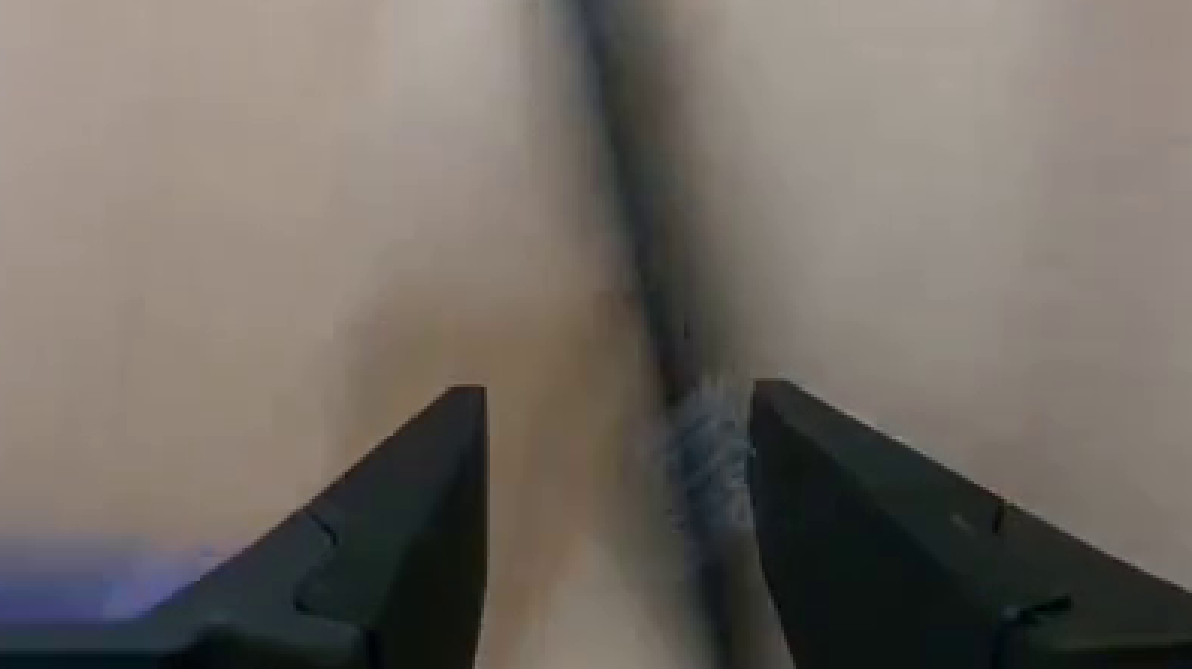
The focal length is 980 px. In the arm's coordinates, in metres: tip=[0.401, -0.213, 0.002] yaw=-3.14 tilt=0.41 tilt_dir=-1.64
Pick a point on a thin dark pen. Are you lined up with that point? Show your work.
Thin dark pen: at (648, 249)
Spot straight below the gripper: (626, 425)
Offset right in the image ≈ 0.003 m
Offset up in the image ≈ 0.021 m
Image right, in the arm's axes = (cos(yaw), sin(yaw)) = (cos(-3.14), sin(-3.14)) = (-1.000, -0.002)
Image up, in the arm's axes = (-sin(yaw), cos(yaw)) = (0.002, -1.000)
Move = offset right × image right + offset up × image up = 0.003 × (-1.000, -0.002) + 0.021 × (0.002, -1.000) = (-0.003, -0.021) m
Target = tip + move = (0.401, -0.213) + (-0.003, -0.021) = (0.398, -0.234) m
Distance to move = √((-0.003)² + (-0.021)²) = 0.021 m
Lined up (within 0.02 m)? 0.021 ≥ 0.02, so no
